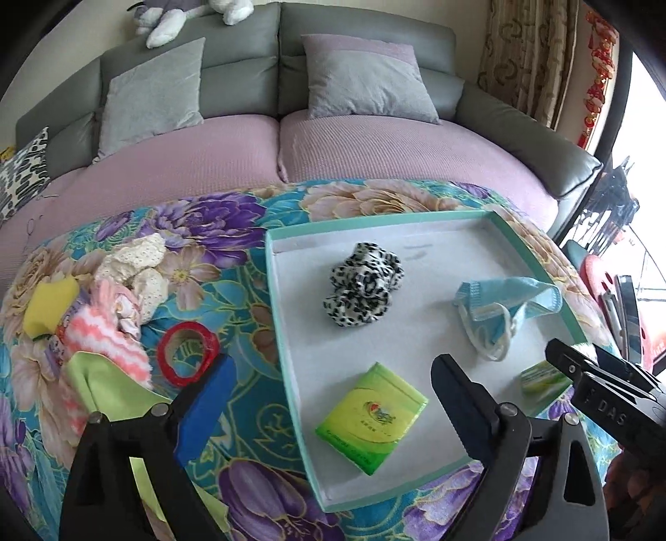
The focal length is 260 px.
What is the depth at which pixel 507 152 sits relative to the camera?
60.3 centimetres

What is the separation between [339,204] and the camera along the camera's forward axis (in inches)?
12.22

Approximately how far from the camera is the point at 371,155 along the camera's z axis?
16.99 inches

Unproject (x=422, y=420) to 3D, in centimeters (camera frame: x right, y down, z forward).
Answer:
(6.6, 9.7, 15.9)

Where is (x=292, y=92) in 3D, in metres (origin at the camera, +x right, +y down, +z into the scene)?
(-0.135, -0.664, 0.682)

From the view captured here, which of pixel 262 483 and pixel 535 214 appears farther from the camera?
pixel 535 214

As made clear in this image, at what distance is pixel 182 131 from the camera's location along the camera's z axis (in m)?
0.515

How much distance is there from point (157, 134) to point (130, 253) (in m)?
0.608

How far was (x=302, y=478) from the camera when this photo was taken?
13.4 cm

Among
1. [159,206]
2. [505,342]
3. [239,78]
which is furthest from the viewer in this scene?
[239,78]

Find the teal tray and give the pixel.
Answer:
(287, 341)

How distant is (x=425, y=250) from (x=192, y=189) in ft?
1.176

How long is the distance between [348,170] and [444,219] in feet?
0.707

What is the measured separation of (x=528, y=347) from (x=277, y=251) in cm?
27.1

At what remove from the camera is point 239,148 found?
0.440 m

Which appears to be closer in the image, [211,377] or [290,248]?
[211,377]

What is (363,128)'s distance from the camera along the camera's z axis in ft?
1.705

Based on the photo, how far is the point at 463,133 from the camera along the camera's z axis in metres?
0.619
